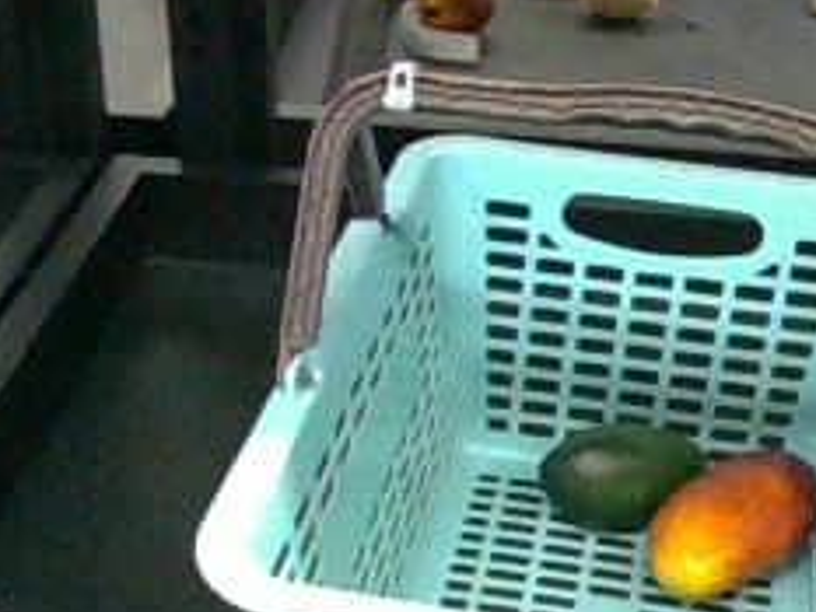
If you index the photo as a matrix with rows counted from the top, does the handle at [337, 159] sit in a later row than the mango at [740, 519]?
A. no
B. yes

A.

In image terms, which way, left or right, should the gripper shift to go from the handle over to the avocado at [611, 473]?
A. right
B. left

A.

Shifting the mango which way, left or right in the camera view, would widen the horizontal gap between it and the handle?
A. left
B. right

B.

If you nudge a selection box from the avocado to the mango on this image using arrow keys, do you press right or left?
A. left
B. right

B.

